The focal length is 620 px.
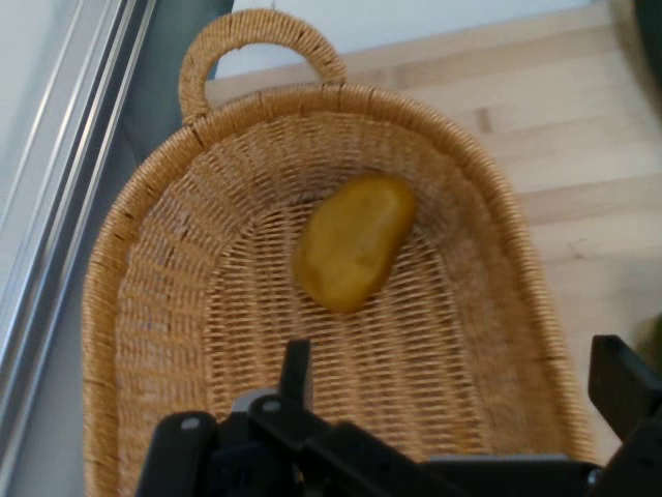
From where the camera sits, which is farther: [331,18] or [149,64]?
[149,64]

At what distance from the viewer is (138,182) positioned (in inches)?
15.76

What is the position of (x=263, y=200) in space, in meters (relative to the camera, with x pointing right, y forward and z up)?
(-0.049, 0.447, 0.034)

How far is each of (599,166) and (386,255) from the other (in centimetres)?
15.8

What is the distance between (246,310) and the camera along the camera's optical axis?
42.8 centimetres

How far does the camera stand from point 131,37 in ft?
2.097

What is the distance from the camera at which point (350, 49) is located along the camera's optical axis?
502 mm

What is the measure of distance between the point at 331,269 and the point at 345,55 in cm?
20.3

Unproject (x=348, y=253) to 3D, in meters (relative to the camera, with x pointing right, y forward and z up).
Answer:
(0.010, 0.369, -0.003)

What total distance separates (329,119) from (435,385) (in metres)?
0.184

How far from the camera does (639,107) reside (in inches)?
16.50

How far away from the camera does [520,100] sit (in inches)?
17.33

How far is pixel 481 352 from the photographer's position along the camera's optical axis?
15.08 inches

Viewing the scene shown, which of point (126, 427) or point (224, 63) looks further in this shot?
point (224, 63)

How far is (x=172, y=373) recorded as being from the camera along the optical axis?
40.7 centimetres

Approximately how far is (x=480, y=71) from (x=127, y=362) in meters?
0.313

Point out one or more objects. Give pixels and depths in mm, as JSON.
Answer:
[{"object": "basket", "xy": [136, 222], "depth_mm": 406}, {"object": "potato", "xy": [354, 241], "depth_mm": 370}]

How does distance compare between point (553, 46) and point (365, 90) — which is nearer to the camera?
point (365, 90)
